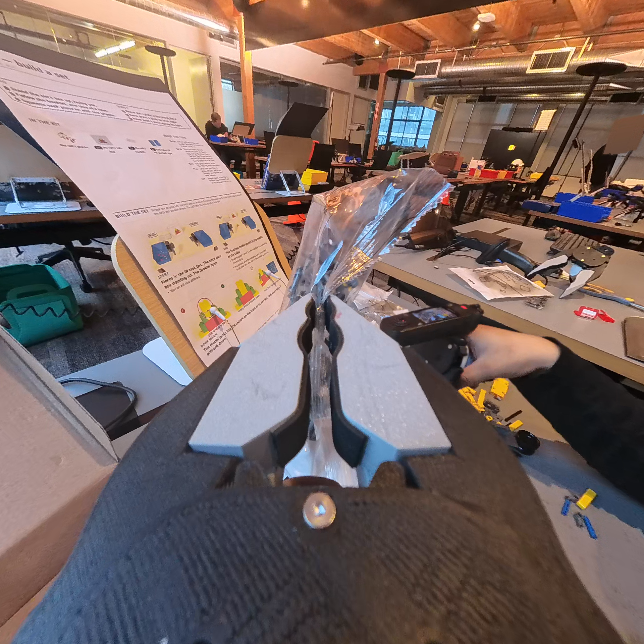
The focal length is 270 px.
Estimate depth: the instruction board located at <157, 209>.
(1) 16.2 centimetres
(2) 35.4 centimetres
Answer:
2
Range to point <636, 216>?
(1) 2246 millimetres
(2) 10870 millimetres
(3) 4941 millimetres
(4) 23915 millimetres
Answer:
1
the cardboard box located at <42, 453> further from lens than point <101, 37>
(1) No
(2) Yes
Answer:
1
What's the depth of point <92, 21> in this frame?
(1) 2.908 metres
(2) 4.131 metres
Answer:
2
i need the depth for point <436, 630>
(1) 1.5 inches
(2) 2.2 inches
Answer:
1
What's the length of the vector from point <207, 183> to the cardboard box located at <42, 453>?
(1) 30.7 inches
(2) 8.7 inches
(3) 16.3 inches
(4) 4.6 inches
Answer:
3
